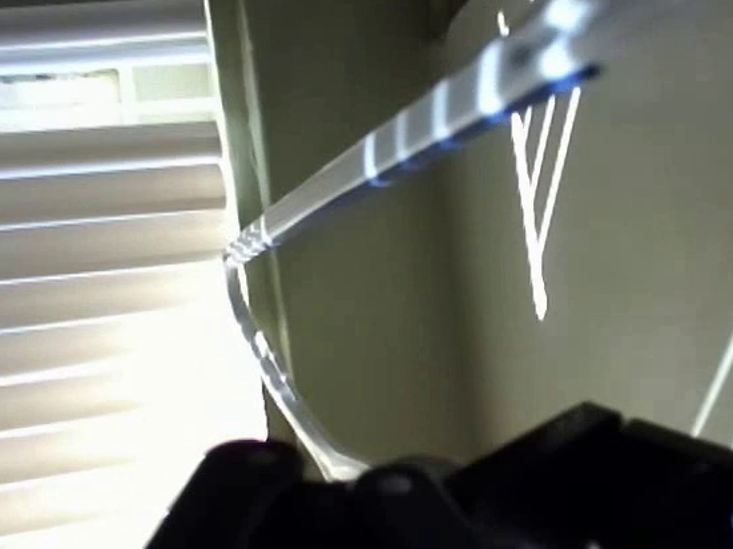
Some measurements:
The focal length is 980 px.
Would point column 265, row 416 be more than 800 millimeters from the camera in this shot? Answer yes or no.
no
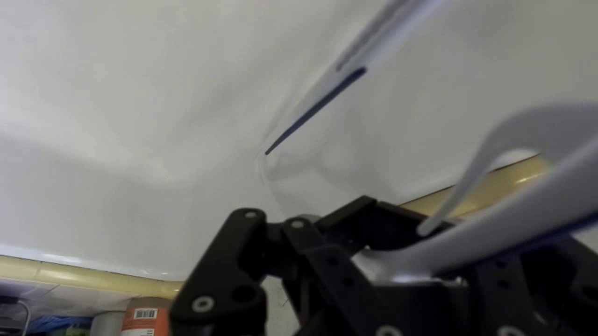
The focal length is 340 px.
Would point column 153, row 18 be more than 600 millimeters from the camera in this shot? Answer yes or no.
no
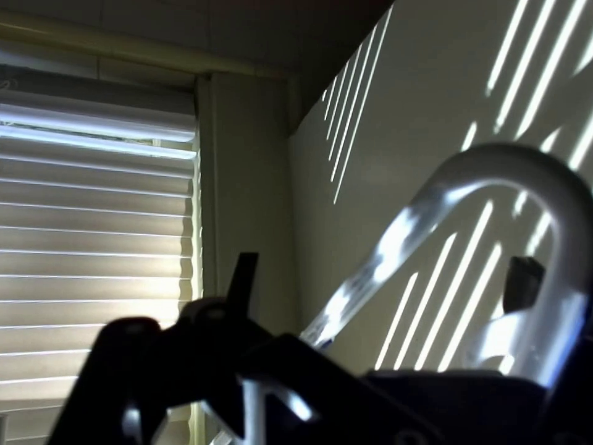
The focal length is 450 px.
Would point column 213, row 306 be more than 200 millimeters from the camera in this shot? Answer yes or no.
no
